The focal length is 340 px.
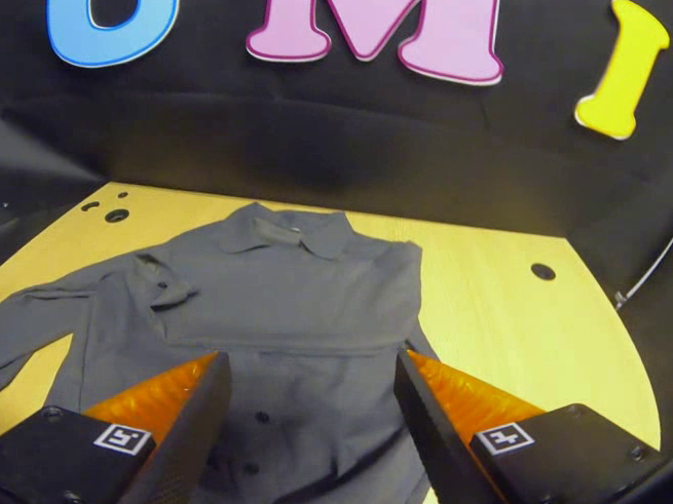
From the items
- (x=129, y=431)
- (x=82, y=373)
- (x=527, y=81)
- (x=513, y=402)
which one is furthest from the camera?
(x=527, y=81)

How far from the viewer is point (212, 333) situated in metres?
0.36

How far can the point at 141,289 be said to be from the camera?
37.5 cm

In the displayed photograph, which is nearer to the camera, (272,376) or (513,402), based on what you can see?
(513,402)

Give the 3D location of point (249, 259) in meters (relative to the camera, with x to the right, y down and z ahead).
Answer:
(-0.133, 0.014, 0.493)

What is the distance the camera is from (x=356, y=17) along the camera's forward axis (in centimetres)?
31.8

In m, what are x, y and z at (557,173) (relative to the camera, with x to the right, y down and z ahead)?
(0.421, -0.152, 0.505)

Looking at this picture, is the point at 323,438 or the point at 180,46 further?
the point at 180,46

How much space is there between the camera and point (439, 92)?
0.41 meters

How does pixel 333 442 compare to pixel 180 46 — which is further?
pixel 180 46

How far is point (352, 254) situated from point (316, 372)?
0.810ft

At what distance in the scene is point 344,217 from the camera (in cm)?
61.1

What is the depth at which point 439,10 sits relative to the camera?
298 mm

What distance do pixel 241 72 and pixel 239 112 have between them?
0.258 feet

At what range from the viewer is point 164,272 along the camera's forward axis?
1.363 feet

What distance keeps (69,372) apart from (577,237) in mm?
976

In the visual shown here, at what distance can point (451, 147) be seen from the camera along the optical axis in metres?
0.49

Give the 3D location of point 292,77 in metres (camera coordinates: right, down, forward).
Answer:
(-0.059, -0.276, 0.399)

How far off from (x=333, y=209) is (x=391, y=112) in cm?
26.2

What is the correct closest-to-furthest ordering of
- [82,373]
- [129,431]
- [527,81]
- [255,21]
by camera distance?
[129,431], [82,373], [255,21], [527,81]

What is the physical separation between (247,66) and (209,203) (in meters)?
0.33

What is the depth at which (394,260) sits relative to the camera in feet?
1.65

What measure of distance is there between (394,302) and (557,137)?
1.370 feet
